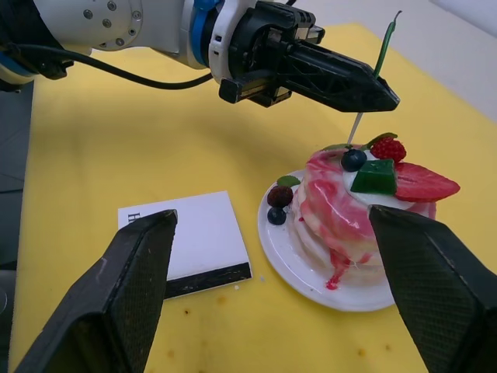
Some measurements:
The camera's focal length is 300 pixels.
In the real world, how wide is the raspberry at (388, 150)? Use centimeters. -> 1.7 centimeters
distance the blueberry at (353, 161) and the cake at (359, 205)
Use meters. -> 0.026 meters
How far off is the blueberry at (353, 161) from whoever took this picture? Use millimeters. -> 173 millimeters
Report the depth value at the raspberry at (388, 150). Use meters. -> 0.173 meters
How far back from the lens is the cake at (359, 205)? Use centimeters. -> 16.7 centimeters
